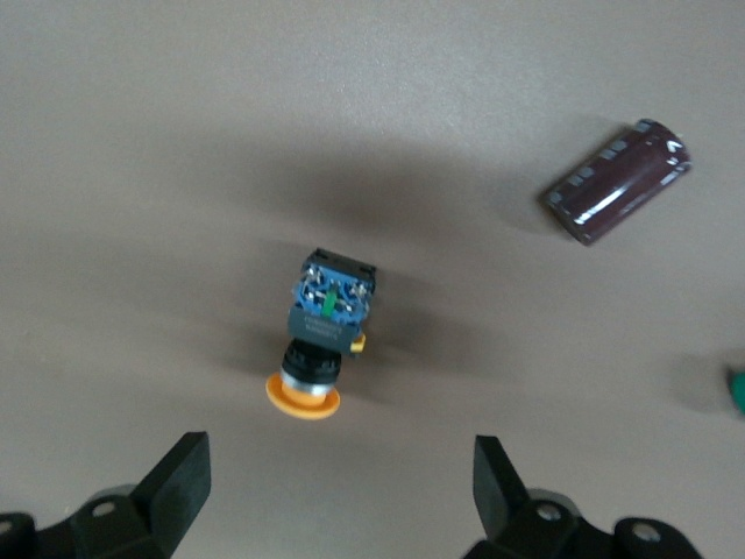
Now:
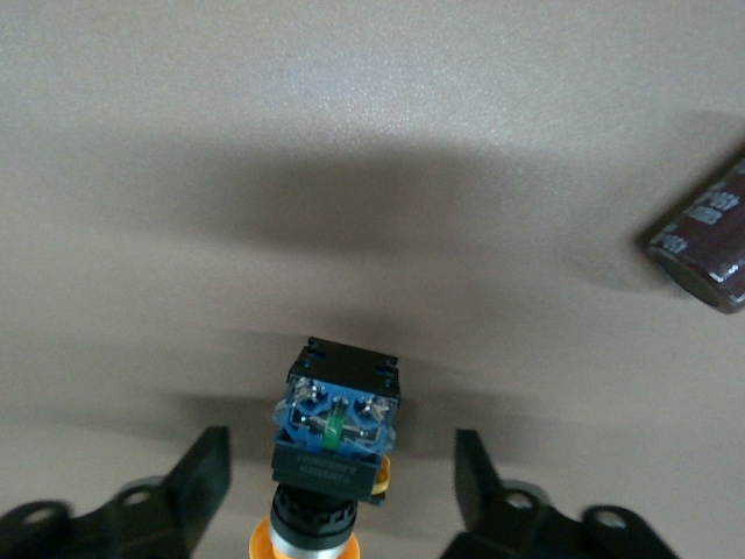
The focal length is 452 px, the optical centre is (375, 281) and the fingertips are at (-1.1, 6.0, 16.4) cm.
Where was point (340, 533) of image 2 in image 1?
[328, 376]
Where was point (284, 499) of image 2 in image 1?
[293, 351]
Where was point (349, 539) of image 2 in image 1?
[334, 386]
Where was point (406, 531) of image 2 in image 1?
[375, 397]
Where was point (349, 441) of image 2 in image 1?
[339, 311]
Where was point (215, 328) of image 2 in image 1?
[253, 237]
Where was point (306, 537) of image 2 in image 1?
[306, 374]
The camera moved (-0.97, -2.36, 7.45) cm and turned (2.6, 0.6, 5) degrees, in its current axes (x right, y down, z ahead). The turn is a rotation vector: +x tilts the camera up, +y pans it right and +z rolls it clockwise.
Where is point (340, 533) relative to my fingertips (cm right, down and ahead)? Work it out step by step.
In image 1: (328, 376)
Lens distortion: small
Corrected for the turn = (328, 376) rotated by (-2.6, -0.6, -5) degrees = (332, 402)
Shift in y = 402 - 533 = -131 px
Pixels from centre = 402 - 281 = 121 px
Depth = (focal length × move down - pixels from centre × move ahead) / shift = (452 × (-2.36) - 121 × 7.45) / (-131) = (-1066.72 - 901.45) / (-131) = -1968.17 / (-131) = 15.0 cm
Right of the camera = (x - centre x) × depth / focal length = (340 - 375) × 15.0 / 452 = -1.2 cm
Down from the camera = (y - centre y) × depth / focal length = (533 - 281) × 15.0 / 452 = 8.4 cm
Offset = (right, down, depth) - fingertips = (-1.2, 8.4, 15.0) - (-1.1, 6.0, 16.4) = (-0.1, 2.4, -1.4) cm
If I closed now, would that point be between the fingertips? no
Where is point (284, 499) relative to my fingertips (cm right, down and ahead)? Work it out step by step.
In image 1: (293, 351)
Lens distortion: small
Corrected for the turn = (293, 351) rotated by (-2.6, -0.6, -5) degrees = (295, 379)
Shift in y = 379 - 499 = -120 px
Pixels from centre = 379 - 281 = 98 px
Depth = (focal length × move down - pixels from centre × move ahead) / shift = (452 × (-2.36) - 98 × 7.45) / (-120) = (-1066.72 - 730.1) / (-120) = -1796.82 / (-120) = 15.0 cm
Right of the camera = (x - centre x) × depth / focal length = (284 - 375) × 15.0 / 452 = -3.0 cm
Down from the camera = (y - centre y) × depth / focal length = (499 - 281) × 15.0 / 452 = 7.2 cm
Offset = (right, down, depth) - fingertips = (-3.0, 7.2, 15.0) - (-1.1, 6.0, 16.4) = (-1.9, 1.2, -1.4) cm
If I closed now, would that point be between the fingertips? maybe
